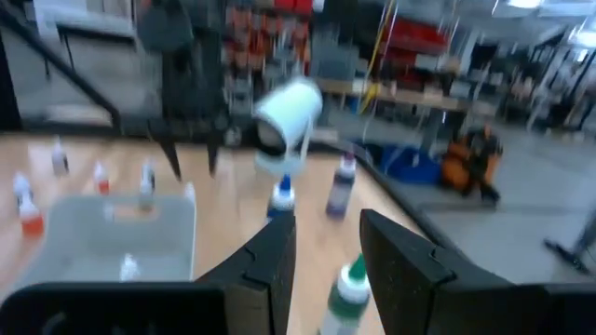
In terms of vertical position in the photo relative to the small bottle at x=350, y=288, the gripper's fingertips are further up.
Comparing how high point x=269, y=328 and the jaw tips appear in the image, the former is lower.
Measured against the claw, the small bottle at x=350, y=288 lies right.
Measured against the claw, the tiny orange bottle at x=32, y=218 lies left.
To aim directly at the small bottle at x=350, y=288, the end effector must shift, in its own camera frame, down.
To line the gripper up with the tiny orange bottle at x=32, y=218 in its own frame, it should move 32.2cm left and 12.0cm down.
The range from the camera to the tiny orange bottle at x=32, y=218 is 34.7cm.
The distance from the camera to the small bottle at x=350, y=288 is 25.2cm.
